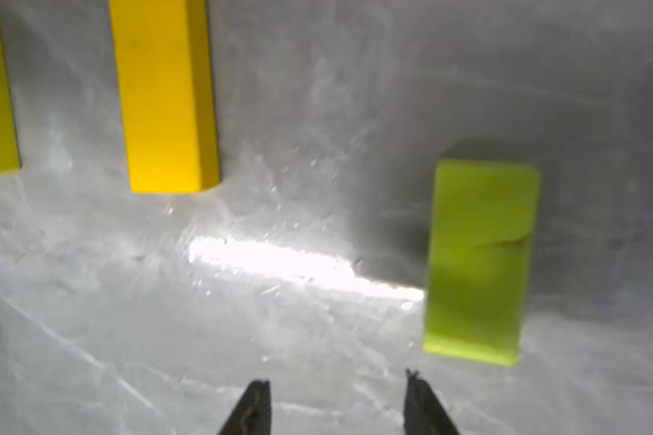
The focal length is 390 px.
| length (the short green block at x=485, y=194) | 59 millimetres |
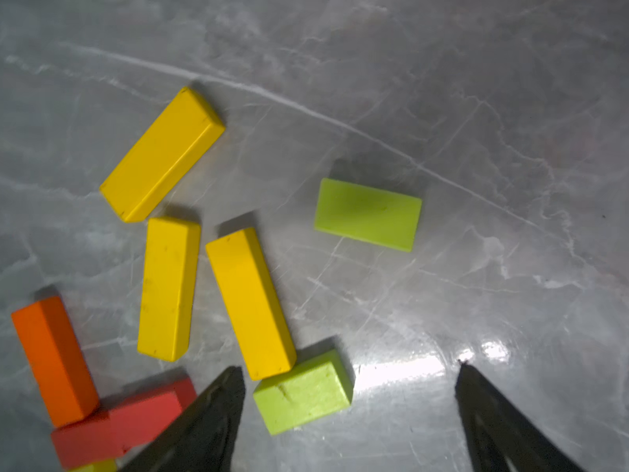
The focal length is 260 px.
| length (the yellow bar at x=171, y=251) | 94 millimetres |
